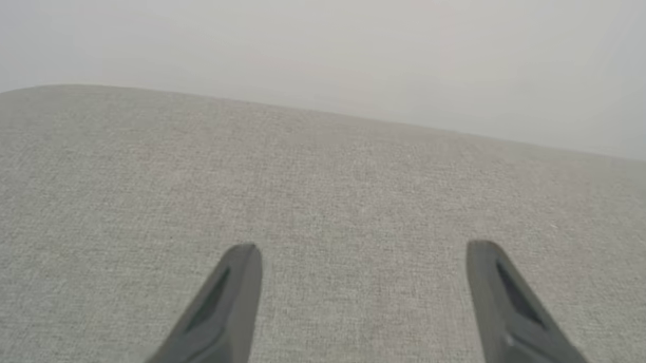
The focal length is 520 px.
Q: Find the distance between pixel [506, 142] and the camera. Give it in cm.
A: 45.1 centimetres
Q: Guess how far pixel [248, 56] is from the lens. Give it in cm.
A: 66.1 centimetres
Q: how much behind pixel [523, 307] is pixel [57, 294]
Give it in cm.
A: 17.6 centimetres
